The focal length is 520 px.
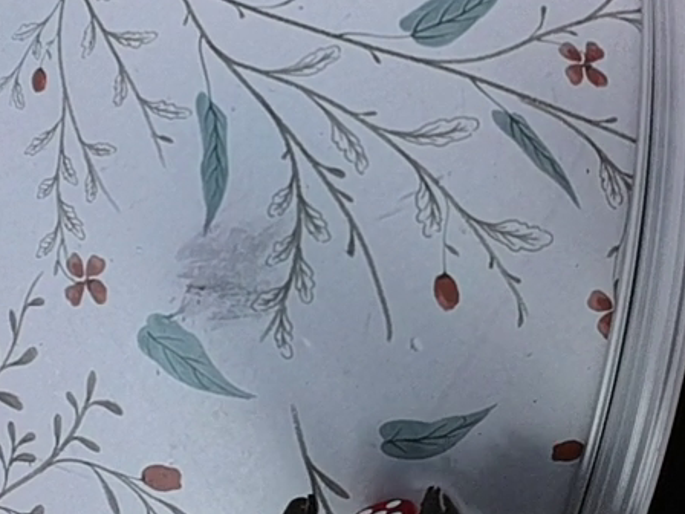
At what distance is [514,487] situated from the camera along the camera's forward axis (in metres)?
0.111

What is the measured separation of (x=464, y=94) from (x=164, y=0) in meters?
0.086

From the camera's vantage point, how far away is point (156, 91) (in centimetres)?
12.6

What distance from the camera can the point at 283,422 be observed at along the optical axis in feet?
0.385

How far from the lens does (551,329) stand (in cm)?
11.4

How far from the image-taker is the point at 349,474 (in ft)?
0.378

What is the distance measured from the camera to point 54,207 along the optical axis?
0.415ft

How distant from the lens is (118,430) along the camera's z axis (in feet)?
0.396

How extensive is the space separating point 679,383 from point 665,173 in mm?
44

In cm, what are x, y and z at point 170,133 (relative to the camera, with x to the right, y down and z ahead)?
(-4.4, -3.1, 12.5)

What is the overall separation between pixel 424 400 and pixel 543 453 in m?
0.032

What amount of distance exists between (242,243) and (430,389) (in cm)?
5.5

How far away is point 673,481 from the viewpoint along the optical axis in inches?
4.04

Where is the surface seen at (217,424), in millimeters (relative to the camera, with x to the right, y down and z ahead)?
(-30, 40, 119)

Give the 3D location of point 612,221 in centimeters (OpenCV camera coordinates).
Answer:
(6.5, -0.9, 11.4)

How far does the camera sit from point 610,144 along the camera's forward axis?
0.115m

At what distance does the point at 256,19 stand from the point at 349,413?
0.101 metres

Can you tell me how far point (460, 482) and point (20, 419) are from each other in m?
0.119
